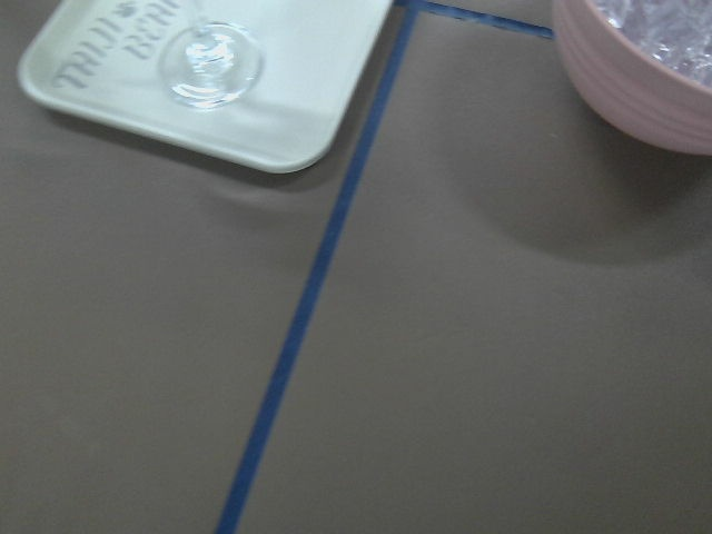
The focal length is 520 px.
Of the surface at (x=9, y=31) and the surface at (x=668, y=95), the surface at (x=668, y=95) is higher.
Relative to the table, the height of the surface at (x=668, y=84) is 8.8 centimeters.
